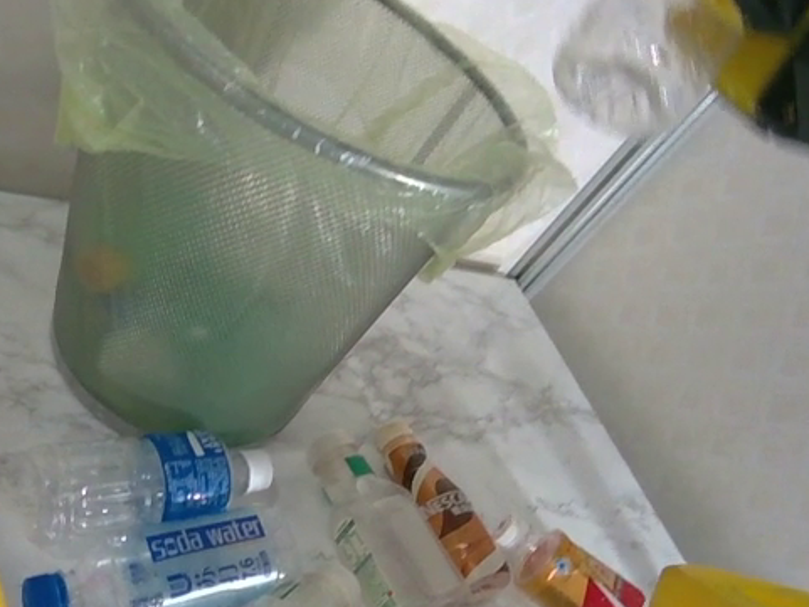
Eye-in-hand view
Which way must the blue cap near (46, 604) move to reach the white-labelled bottle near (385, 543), left or right?
Right

Which vertical direction, in this photo, should the gripper move to close the distance between itself and the blue cap near (46, 604)?
Down

